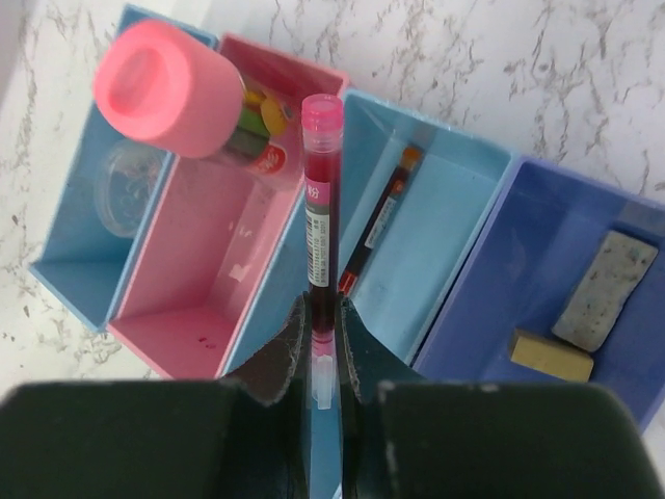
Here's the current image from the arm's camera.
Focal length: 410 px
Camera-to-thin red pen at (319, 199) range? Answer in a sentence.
The estimated depth of the thin red pen at (319, 199) from the camera is 105 millimeters.
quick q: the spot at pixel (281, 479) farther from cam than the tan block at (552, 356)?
No.
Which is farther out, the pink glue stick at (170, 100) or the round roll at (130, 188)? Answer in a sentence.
Between the round roll at (130, 188) and the pink glue stick at (170, 100), the one that lies farther from the camera is the round roll.
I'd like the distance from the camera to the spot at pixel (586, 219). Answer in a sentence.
The distance from the camera to the spot at pixel (586, 219) is 192 millimeters.
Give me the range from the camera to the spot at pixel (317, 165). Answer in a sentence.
The camera depth at the spot at pixel (317, 165) is 98 millimeters.
